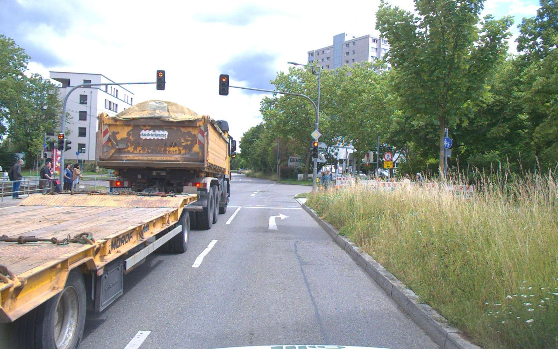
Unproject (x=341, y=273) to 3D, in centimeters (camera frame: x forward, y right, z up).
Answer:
(732, 89, -151)

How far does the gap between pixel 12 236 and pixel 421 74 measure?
10.4 metres

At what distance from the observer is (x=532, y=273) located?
14.4ft

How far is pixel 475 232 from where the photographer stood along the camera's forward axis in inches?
241

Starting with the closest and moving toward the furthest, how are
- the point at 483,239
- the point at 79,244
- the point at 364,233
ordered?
1. the point at 79,244
2. the point at 483,239
3. the point at 364,233

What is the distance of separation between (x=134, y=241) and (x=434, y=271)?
3532mm

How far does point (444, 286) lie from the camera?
5.18 m

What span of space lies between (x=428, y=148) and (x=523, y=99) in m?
17.4

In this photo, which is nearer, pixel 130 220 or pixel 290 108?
pixel 130 220

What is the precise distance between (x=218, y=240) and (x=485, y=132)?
939 inches

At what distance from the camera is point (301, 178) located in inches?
2617

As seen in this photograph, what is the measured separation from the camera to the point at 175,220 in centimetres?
718

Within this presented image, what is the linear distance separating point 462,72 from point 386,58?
205cm

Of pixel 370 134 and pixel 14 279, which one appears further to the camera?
pixel 370 134

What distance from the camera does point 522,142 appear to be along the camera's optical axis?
27.1 m

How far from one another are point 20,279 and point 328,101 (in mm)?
59348

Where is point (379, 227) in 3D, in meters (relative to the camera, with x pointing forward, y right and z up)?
(8.92, 1.82, -1.02)

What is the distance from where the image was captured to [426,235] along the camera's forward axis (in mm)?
6182

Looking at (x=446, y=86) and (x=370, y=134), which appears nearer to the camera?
(x=446, y=86)

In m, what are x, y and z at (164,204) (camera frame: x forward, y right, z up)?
(7.53, -1.92, -0.51)

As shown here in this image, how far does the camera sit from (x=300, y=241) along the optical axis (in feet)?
35.5

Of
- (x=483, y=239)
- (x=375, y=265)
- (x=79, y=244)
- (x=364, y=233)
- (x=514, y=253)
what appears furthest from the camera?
(x=364, y=233)

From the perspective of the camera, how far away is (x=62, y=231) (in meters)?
4.41
